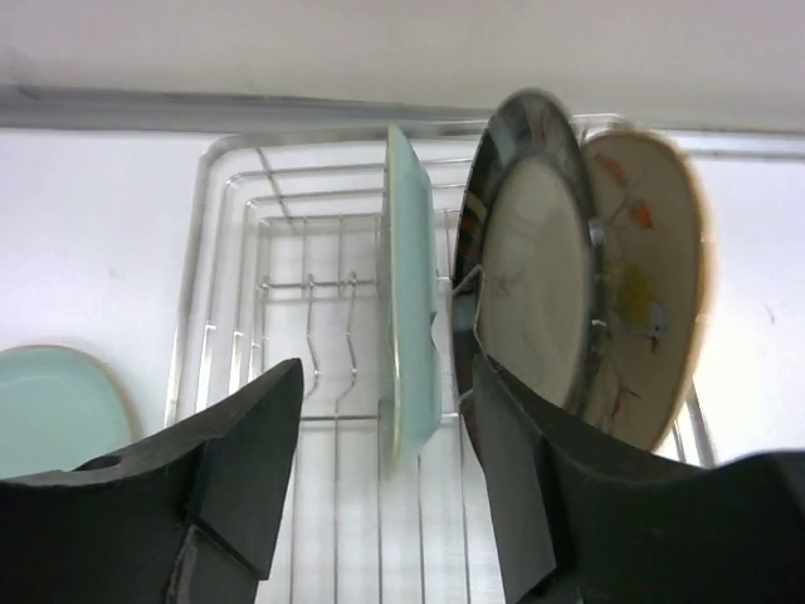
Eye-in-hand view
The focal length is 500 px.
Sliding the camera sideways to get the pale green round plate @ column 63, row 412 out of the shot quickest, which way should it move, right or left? Right.
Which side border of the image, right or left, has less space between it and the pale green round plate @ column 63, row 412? Left.
